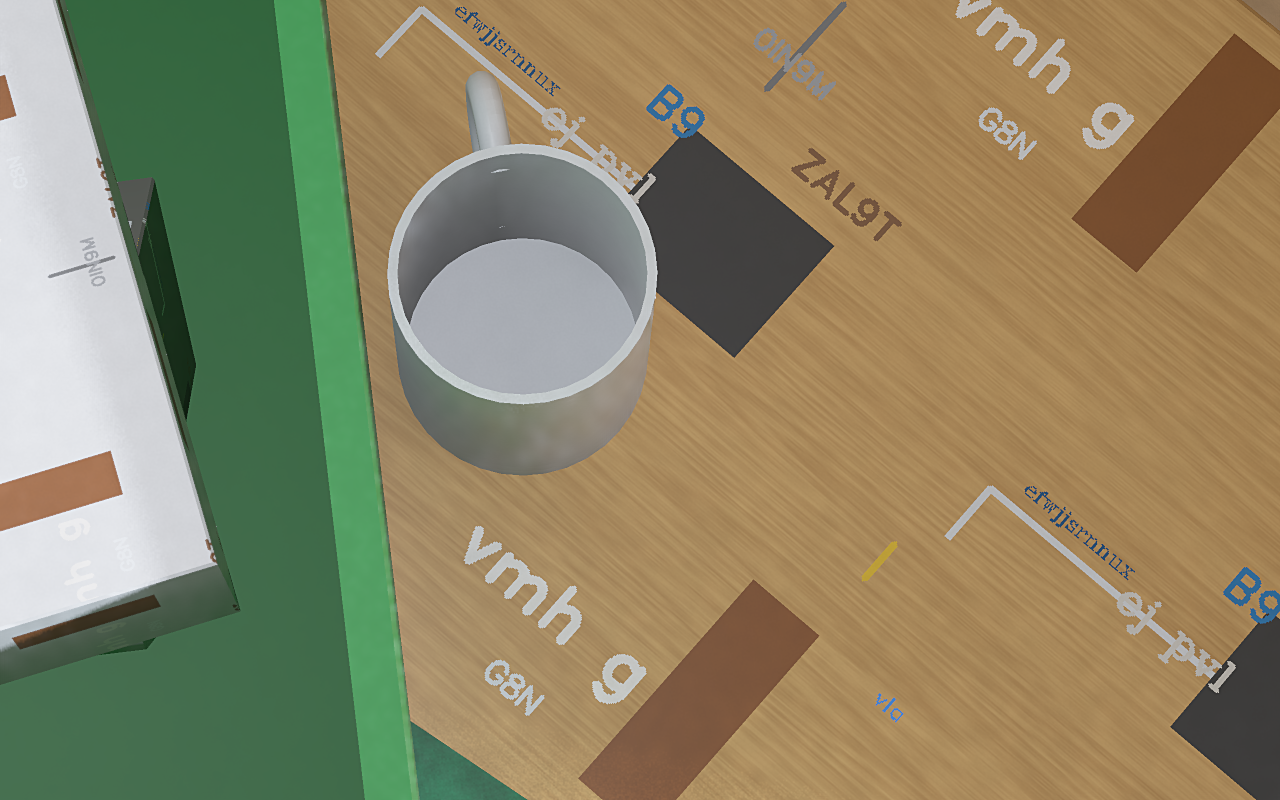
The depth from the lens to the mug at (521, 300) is 1.32 meters.
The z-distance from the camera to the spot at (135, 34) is 1.34 meters.
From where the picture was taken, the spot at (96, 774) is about 1.28 meters away.
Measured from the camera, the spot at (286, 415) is 1.31 meters away.
